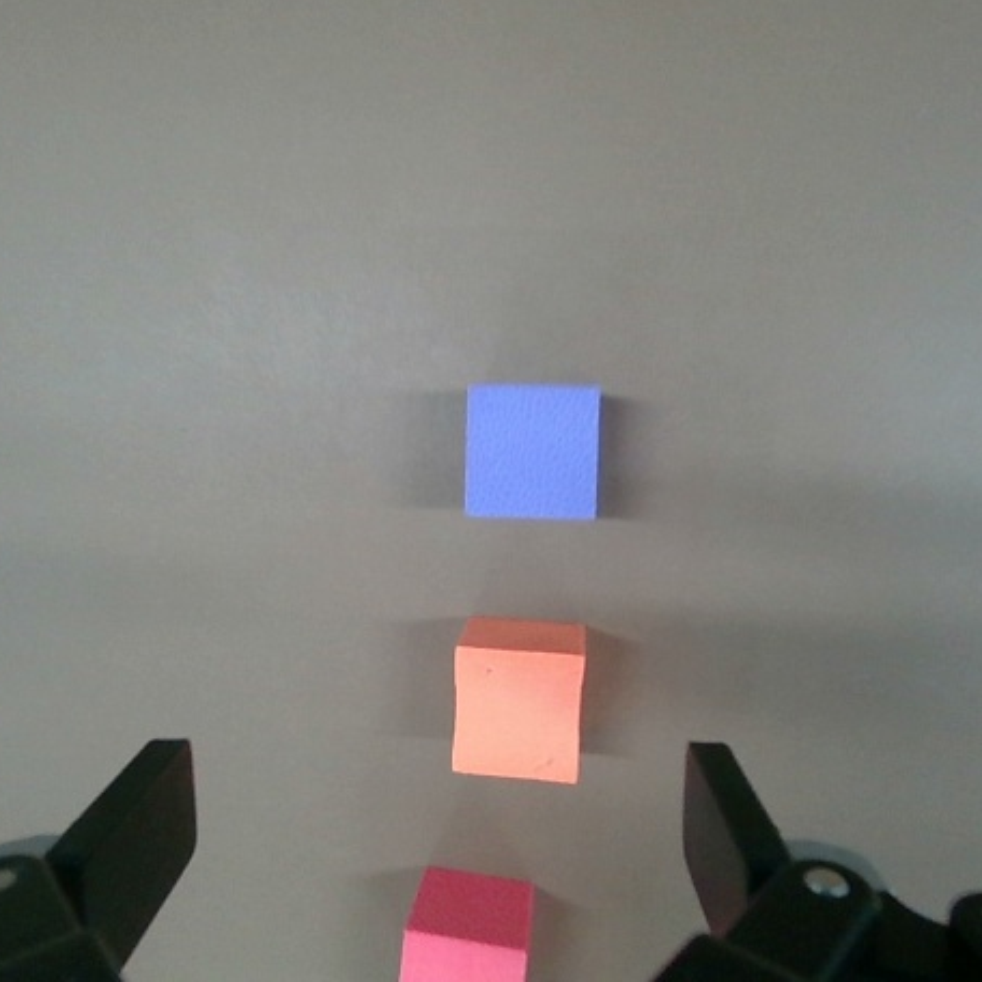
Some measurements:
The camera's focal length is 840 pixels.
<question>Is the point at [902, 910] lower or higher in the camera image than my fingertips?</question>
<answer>The point at [902, 910] is lower in the camera image.</answer>
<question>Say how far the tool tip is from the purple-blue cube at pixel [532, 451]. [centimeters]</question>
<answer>It measures 22.8 cm.</answer>
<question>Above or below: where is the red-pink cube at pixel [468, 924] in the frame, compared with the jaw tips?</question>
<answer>In the frame, the red-pink cube at pixel [468, 924] is below the jaw tips.</answer>
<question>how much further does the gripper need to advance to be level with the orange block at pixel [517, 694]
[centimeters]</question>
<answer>Something like 22.2 cm.</answer>
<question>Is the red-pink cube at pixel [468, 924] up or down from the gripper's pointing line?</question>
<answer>Move the gripper down.</answer>
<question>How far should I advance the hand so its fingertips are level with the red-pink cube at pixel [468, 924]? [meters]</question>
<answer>I'd say 0.234 m.</answer>
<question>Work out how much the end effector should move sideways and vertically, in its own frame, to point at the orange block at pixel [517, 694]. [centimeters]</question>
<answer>You'd move 2.2 cm right and 6.1 cm down.</answer>
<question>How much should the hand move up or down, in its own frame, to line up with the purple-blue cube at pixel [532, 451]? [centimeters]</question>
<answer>The gripper should go 5.4 cm up.</answer>
